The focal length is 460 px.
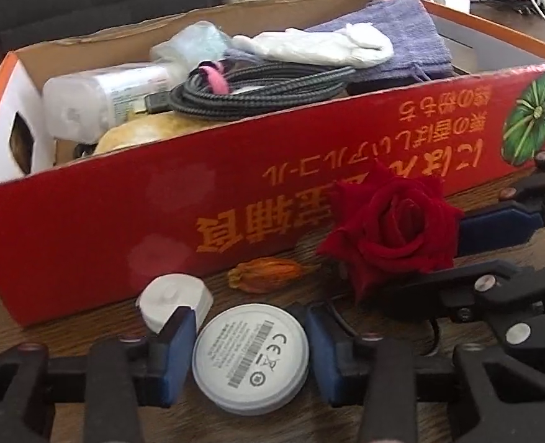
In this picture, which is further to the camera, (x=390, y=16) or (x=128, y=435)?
(x=390, y=16)

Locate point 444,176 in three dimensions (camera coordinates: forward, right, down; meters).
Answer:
(0.226, 0.088, -0.022)

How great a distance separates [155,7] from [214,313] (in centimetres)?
43.7

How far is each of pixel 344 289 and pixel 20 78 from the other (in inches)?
10.46

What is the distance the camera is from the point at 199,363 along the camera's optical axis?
146mm

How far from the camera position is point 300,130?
17.3cm

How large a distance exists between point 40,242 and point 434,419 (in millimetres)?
152

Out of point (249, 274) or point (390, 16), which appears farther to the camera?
point (390, 16)

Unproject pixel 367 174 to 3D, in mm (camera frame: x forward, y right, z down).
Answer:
(195, 40, -20)

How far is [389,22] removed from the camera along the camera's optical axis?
0.969ft

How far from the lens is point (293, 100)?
182 mm

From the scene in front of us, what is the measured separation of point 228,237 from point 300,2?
0.271 m

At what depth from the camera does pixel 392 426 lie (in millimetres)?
68

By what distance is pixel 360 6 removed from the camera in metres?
0.395

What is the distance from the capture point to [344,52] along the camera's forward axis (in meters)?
0.228

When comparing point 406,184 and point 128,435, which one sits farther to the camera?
point 406,184

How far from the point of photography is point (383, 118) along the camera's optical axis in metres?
0.186

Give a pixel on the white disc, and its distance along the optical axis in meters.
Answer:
(251, 360), 0.144 meters
